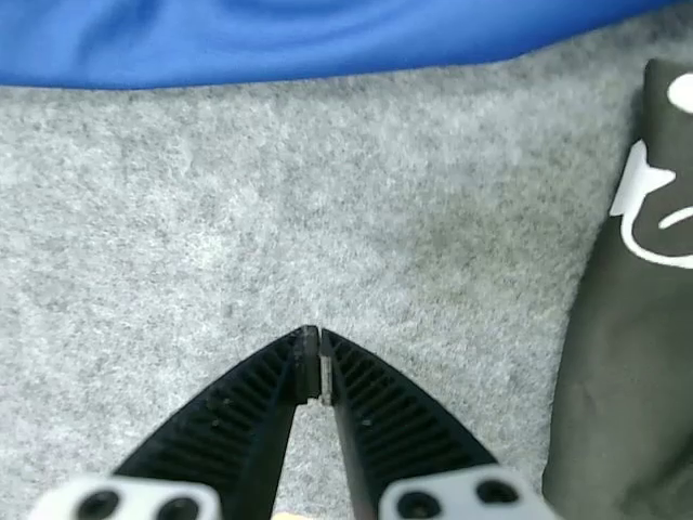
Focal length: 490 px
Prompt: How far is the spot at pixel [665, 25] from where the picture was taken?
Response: 14.2 centimeters.

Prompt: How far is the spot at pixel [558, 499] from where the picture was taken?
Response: 18.0 centimeters.

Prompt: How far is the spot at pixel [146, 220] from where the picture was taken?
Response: 16.3 centimeters.

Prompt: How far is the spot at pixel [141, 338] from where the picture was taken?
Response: 17.6 centimeters.

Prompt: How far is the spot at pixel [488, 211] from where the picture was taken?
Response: 15.9 centimeters.

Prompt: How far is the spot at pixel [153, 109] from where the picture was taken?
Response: 15.3 centimeters.

